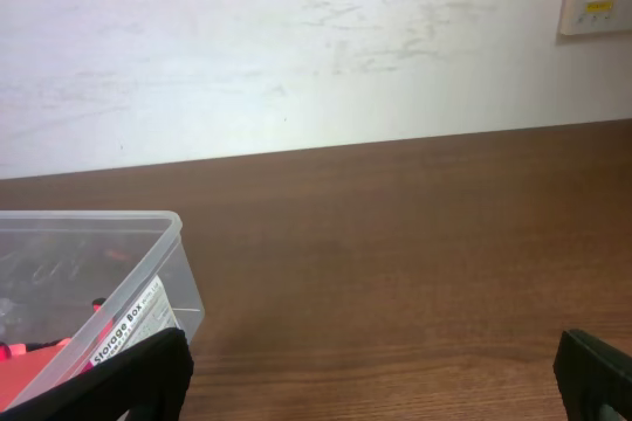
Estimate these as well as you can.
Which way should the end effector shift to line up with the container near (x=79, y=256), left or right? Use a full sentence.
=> Relative to the gripper, the container near (x=79, y=256) is on the left.
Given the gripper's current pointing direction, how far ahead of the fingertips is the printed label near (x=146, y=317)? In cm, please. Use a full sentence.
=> The fingertips would draw level with the printed label near (x=146, y=317) after a forward move of 12.2 centimeters.
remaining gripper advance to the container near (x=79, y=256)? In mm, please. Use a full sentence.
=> The along-axis distance from the fingertips to the container near (x=79, y=256) works out to 207 millimeters.
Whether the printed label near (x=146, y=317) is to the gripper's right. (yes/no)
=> no
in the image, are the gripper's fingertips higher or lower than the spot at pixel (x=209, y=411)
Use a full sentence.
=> The gripper's fingertips are higher in the image.
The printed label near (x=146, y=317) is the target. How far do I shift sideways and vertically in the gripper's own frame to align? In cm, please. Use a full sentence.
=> Aligning the claw with the printed label near (x=146, y=317) in the gripper's own frame takes 14.7 centimeters to the left and 9.6 centimeters down.
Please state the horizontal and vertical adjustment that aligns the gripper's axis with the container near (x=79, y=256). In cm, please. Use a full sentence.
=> To line the gripper up with the container near (x=79, y=256) in its own frame, it should move 25.6 centimeters to the left and 10.2 centimeters down.
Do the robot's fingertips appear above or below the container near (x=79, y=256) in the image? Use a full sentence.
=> In the image, the robot's fingertips are below the container near (x=79, y=256).
